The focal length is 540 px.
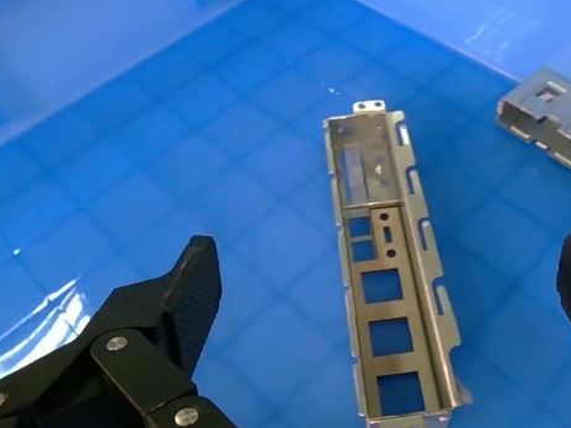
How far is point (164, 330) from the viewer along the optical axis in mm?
125

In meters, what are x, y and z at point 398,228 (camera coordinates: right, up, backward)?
(0.050, -0.006, -0.233)

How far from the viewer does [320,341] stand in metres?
0.223

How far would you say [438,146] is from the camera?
0.272m

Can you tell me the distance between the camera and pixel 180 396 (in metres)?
0.094

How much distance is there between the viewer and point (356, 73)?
0.311 metres

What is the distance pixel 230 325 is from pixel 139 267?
0.056 metres

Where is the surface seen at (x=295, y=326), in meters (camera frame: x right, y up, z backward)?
(0.005, -0.048, -0.229)

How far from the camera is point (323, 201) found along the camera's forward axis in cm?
26.4

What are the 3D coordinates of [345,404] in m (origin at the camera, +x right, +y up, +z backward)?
(0.024, -0.075, -0.207)

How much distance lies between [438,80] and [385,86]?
1.20 inches

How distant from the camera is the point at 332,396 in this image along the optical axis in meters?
0.209

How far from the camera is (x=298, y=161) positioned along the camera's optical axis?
0.281 meters

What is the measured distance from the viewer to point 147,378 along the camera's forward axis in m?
0.099
